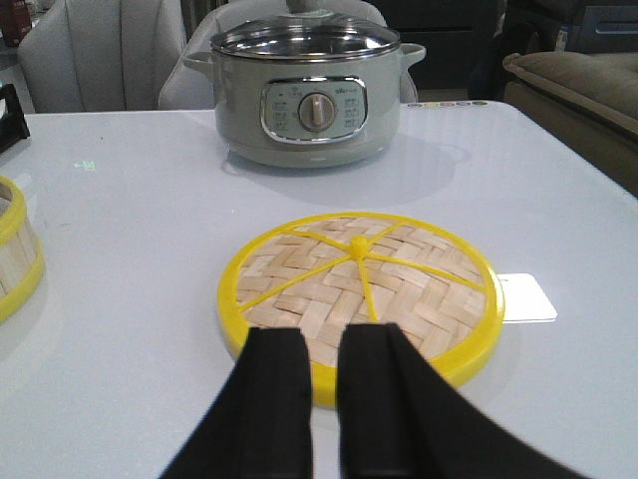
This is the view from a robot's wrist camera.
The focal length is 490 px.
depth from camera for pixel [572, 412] Looks like 30.0 cm.
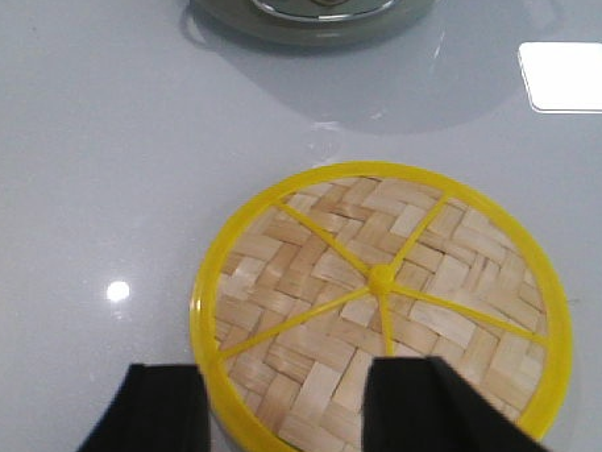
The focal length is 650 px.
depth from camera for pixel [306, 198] Looks like 42.5 cm.
